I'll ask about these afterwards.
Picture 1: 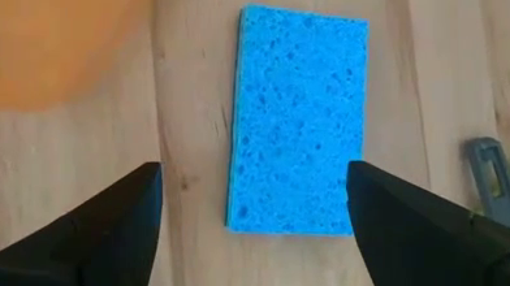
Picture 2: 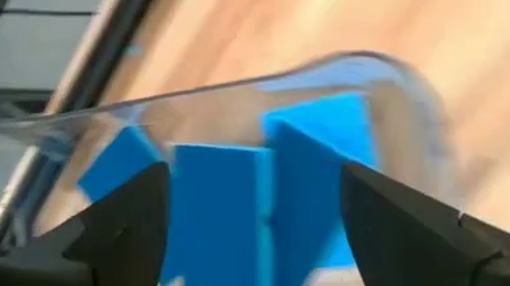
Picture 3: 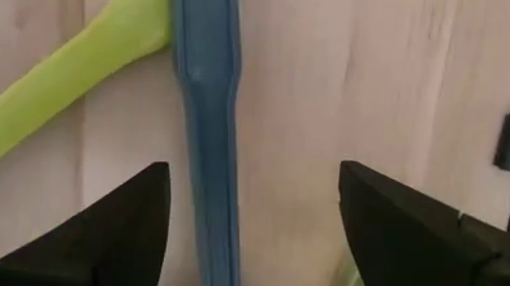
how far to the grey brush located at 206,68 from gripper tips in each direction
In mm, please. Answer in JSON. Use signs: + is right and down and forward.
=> {"right_mm": -14, "down_mm": -24, "forward_mm": 27}
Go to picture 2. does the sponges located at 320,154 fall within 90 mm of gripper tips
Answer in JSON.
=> {"estimate": false}
